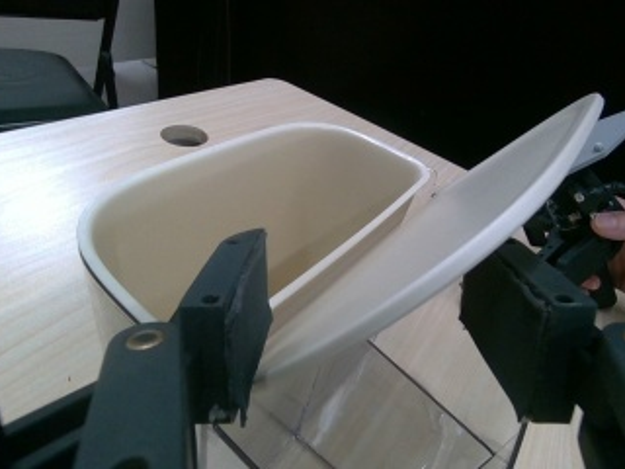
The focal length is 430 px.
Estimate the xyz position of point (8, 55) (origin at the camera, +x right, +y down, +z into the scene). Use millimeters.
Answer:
(-808, -476, 1144)

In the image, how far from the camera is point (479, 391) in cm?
28.4

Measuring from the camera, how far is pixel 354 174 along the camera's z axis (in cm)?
23.2

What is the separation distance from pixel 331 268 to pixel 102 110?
110.6cm

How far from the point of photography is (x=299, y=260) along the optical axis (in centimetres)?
26.3

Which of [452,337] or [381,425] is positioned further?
[452,337]

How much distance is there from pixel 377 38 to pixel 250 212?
95.3cm

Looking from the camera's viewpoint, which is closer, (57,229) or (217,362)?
(217,362)

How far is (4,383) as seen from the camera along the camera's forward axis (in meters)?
0.23

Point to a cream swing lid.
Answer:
(458, 221)

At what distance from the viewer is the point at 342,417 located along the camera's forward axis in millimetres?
251

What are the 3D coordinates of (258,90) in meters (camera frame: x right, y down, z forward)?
(-0.079, -0.211, 0.626)

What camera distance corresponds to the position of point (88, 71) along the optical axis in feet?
5.75

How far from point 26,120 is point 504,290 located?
114.6cm

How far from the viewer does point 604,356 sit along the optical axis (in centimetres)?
6.4

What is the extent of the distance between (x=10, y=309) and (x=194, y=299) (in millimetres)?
252

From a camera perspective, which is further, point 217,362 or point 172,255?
point 172,255

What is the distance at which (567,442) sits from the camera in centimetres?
26.8
